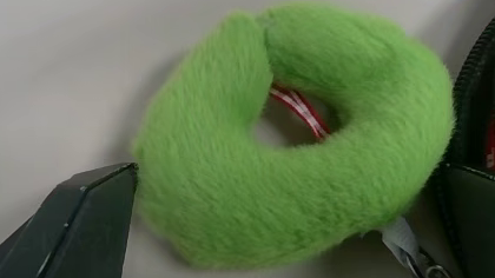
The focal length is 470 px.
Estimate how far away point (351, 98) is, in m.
0.096
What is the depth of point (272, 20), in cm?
10.0
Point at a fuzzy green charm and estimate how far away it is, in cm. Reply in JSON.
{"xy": [237, 202], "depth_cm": 8.7}
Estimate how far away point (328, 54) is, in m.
0.096
